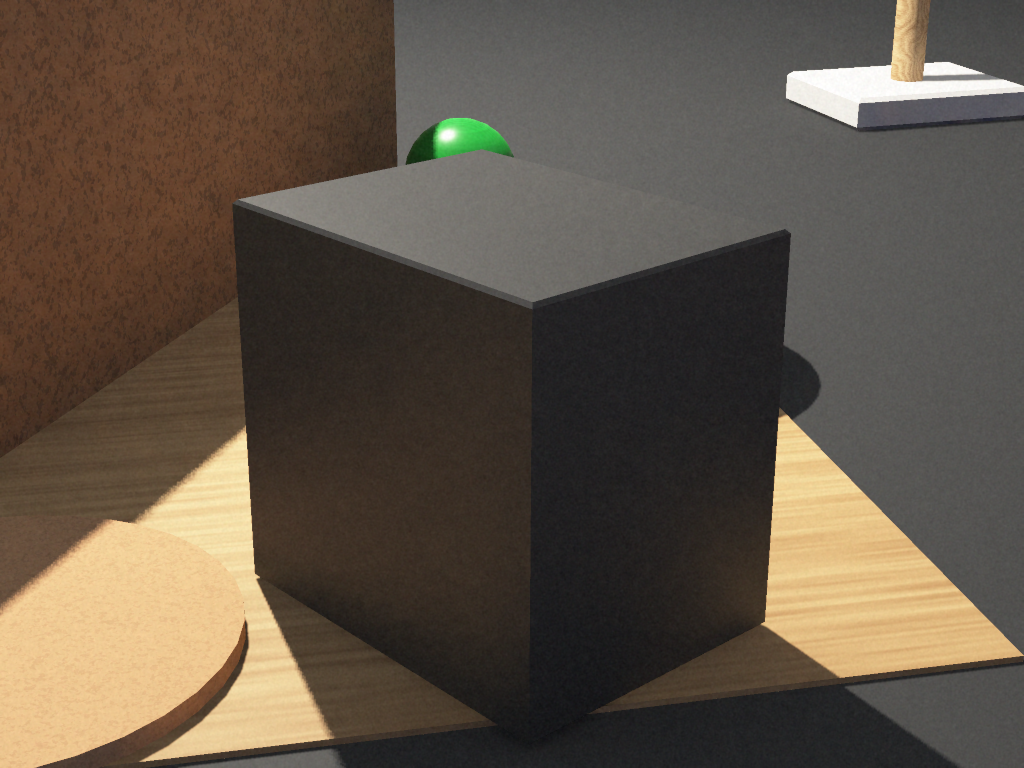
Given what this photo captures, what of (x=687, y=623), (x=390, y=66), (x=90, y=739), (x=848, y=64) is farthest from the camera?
(x=848, y=64)

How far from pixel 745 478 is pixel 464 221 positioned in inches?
2.78

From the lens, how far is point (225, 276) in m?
0.505

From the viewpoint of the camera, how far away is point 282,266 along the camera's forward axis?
30.6 cm

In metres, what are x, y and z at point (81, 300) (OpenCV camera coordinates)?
(-0.112, -0.022, 0.426)

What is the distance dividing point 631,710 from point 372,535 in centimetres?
5.7

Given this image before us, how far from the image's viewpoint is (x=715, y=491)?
0.301m

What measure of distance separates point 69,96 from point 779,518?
0.203 m

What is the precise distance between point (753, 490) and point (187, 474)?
5.78 inches

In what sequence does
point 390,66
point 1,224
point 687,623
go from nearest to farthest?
point 687,623 < point 1,224 < point 390,66

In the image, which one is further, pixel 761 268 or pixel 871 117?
pixel 871 117

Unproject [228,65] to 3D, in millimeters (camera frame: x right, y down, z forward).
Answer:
(-85, -95, 491)

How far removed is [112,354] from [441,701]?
0.186m

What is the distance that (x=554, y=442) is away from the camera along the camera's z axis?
0.267 meters

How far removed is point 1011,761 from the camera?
0.284 meters

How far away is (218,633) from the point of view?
313 mm

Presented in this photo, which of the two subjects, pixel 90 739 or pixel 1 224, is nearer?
pixel 90 739

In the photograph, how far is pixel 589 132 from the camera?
737 millimetres

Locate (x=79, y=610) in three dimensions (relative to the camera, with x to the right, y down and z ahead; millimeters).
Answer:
(-84, 44, 321)

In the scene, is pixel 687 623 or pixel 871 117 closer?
pixel 687 623

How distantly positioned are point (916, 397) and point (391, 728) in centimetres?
20.7

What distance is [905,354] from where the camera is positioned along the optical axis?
0.472 metres

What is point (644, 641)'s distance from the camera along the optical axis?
0.981 feet
